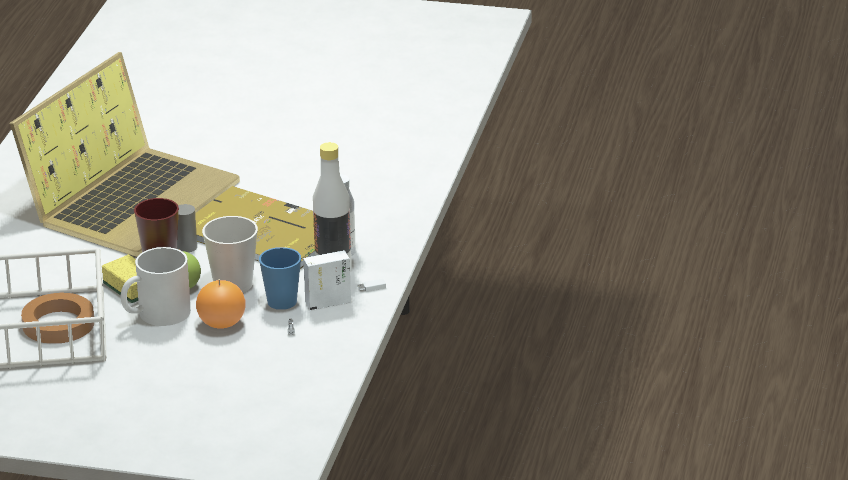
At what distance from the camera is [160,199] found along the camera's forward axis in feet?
15.655

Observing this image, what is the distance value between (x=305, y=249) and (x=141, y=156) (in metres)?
0.447

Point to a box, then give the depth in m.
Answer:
[327, 280], 4.651 m

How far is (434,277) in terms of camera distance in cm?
624.7

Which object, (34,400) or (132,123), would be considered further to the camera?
(132,123)

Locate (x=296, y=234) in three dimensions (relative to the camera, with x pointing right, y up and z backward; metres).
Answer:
(-0.214, 0.009, -4.849)

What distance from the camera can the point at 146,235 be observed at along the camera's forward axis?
473.4cm

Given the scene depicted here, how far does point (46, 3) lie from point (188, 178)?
2.533m

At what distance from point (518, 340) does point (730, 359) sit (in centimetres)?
44.3

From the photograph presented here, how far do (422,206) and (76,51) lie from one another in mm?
894

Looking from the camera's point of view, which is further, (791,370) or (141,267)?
(791,370)

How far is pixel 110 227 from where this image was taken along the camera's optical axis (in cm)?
488.1

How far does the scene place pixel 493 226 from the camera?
21.096ft

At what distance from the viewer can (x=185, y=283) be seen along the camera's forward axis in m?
4.623

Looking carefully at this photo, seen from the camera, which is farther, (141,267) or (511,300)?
(511,300)

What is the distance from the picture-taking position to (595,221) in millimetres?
6442

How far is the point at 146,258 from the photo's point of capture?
465.1 cm

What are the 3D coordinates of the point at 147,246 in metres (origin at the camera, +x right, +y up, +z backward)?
(-0.455, -0.011, -4.748)
